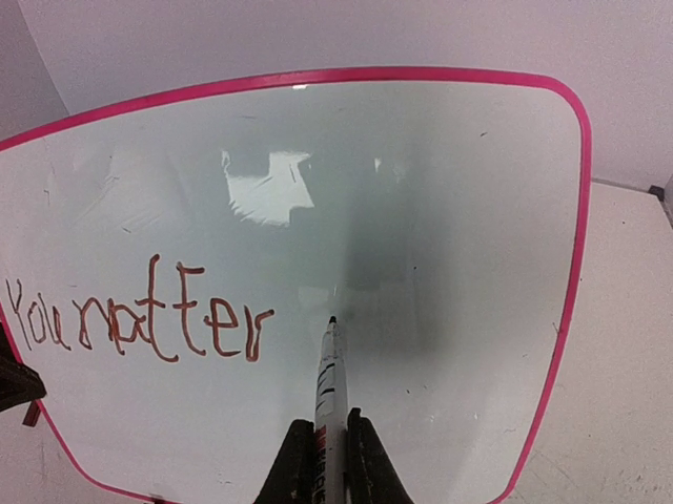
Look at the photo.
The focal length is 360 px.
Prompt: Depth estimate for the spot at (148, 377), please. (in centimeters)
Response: approx. 17.8 cm

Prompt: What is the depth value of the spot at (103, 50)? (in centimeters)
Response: approx. 46.9 cm

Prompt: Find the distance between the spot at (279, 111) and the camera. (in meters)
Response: approx. 0.134 m

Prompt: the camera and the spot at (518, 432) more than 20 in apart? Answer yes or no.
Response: no

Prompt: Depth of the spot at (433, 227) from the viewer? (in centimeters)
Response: approx. 14.6 cm

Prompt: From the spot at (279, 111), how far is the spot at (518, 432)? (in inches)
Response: approx. 8.5 in

